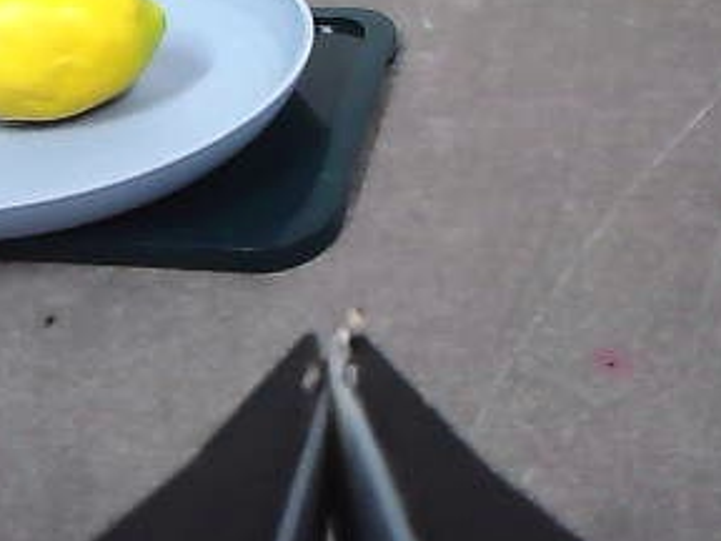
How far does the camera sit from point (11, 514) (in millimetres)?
285

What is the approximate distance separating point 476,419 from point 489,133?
13.6cm

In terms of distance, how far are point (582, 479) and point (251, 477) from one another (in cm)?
19.8

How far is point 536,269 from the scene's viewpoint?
0.342 metres

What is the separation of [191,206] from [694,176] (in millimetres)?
165

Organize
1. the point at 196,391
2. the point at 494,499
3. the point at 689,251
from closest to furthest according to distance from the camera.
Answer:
the point at 494,499
the point at 196,391
the point at 689,251

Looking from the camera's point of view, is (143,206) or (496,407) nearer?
(496,407)

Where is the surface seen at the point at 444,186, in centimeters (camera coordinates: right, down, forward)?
(2.8, -2.8, 37.8)

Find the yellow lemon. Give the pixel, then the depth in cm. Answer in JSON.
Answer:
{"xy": [43, 38], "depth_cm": 37.6}

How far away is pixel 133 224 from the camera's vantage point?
0.362 m

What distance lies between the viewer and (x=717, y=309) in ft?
1.058

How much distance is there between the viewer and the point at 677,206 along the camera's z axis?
360 mm

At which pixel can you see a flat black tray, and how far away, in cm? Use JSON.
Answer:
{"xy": [289, 204], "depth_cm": 36.6}

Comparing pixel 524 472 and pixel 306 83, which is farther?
pixel 306 83

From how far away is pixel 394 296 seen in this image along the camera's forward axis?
1.106 feet

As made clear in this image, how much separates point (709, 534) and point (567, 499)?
3.2 centimetres

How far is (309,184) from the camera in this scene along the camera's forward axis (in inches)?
14.74

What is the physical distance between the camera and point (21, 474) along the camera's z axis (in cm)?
29.5

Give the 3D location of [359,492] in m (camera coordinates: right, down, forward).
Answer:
(0.000, 0.020, 0.106)
